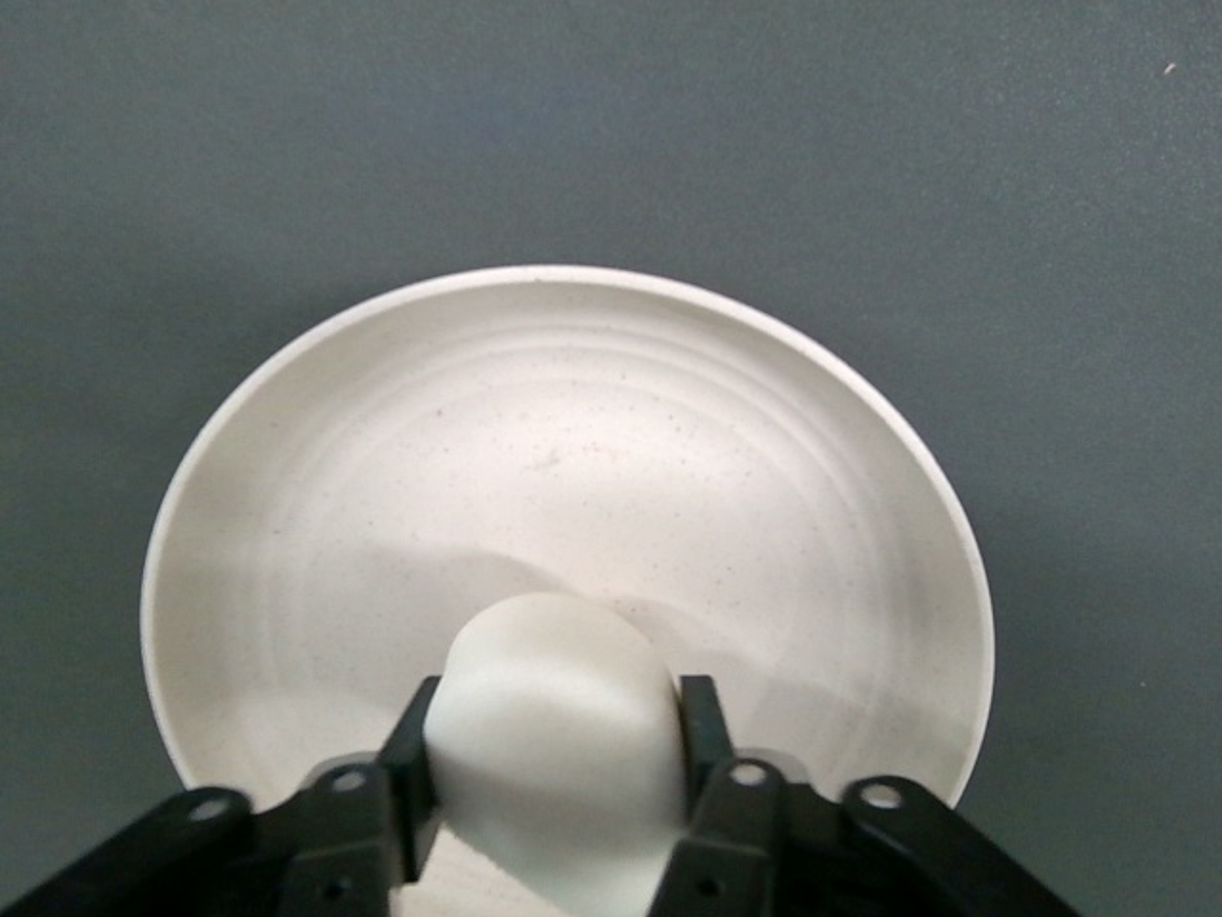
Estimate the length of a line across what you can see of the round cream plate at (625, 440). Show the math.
Actual span: about 18.3 cm
Edges: (153, 537), (970, 532)
Apparent span = sqrt((970 - 153)^2 + (537 - 532)^2) = 817 px
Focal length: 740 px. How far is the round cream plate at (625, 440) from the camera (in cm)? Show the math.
Distance from the camera = focal length * actual span / apparent span = 740 * 18.3 / 817 = 16.6 cm
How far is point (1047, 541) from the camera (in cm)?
18.5
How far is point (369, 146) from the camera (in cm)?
16.3
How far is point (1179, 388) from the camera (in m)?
0.172
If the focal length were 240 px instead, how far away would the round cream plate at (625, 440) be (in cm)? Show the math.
Distance from the camera = focal length * actual span / apparent span = 240 * 18.3 / 817 = 5.4 cm
